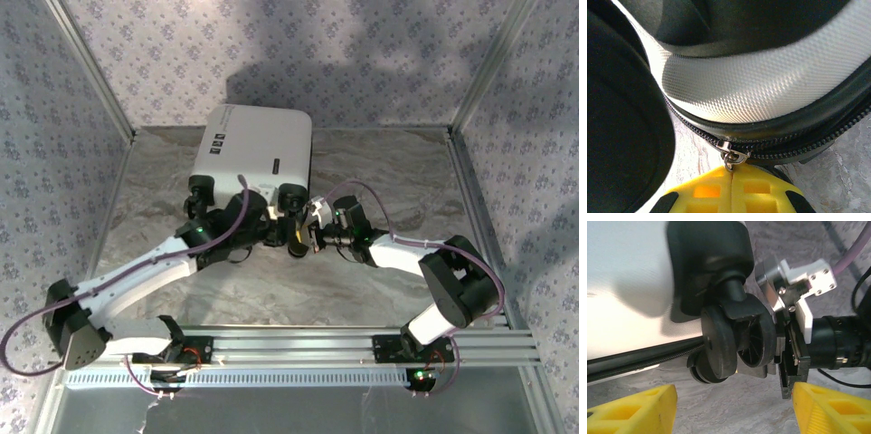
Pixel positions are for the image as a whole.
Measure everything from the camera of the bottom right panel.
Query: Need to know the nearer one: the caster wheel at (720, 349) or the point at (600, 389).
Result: The caster wheel at (720, 349).
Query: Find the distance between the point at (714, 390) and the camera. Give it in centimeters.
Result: 28.7 centimeters.
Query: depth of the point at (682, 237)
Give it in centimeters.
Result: 10.7 centimeters.
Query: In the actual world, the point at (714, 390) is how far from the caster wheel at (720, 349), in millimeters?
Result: 194 millimeters.
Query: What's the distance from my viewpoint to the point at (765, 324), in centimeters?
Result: 12.4 centimeters.
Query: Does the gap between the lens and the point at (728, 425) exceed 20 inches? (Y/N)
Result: N.
